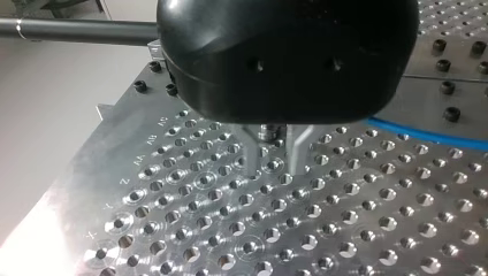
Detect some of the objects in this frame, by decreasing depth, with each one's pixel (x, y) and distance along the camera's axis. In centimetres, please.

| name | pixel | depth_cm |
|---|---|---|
| black tube | [117, 32] | 45.1 |
| black bolt | [154, 66] | 32.1 |
| black bolt | [140, 86] | 30.1 |
| black bolt | [439, 45] | 29.9 |
| black bolt | [172, 90] | 29.3 |
| black bolt | [443, 66] | 27.9 |
| black bolt | [447, 87] | 26.0 |
| black bolt | [452, 114] | 24.0 |

